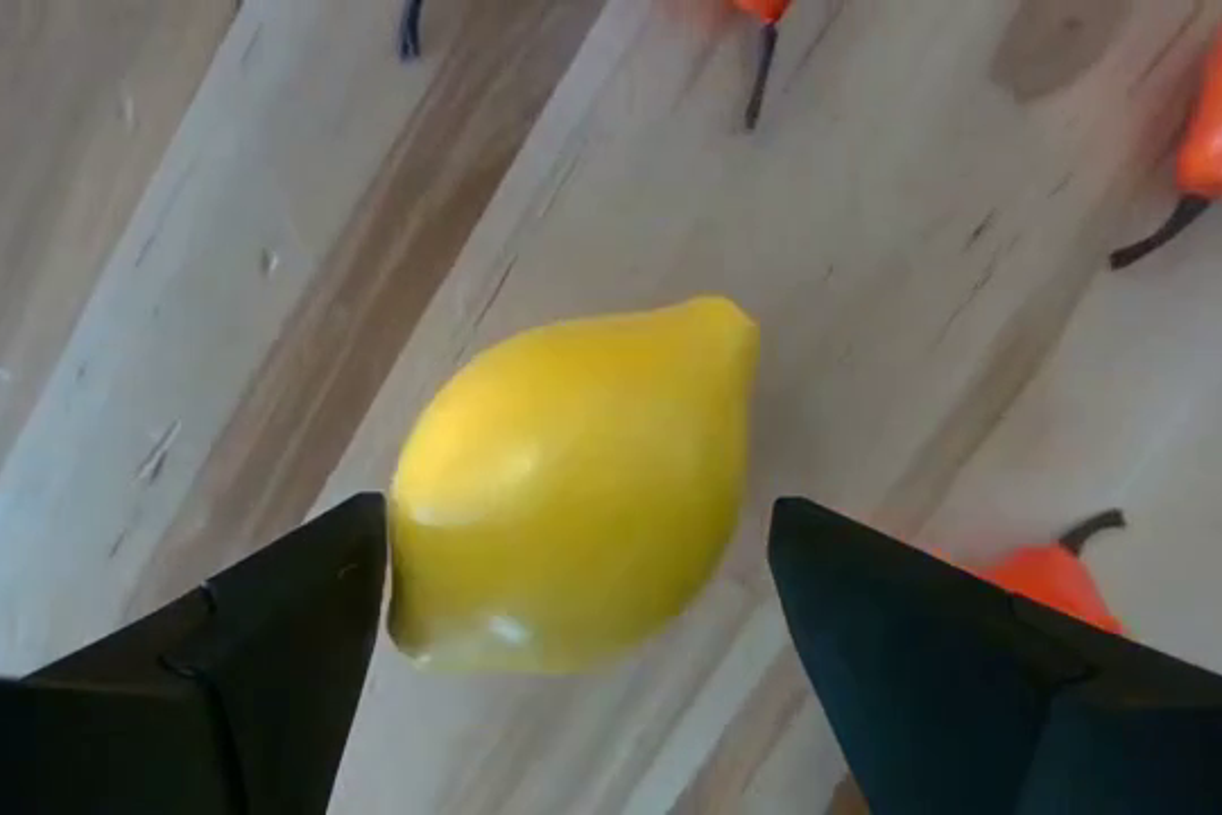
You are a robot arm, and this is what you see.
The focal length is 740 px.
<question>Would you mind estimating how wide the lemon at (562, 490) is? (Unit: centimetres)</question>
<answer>4.4 centimetres</answer>
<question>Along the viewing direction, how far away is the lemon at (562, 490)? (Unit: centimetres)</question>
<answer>8.3 centimetres</answer>
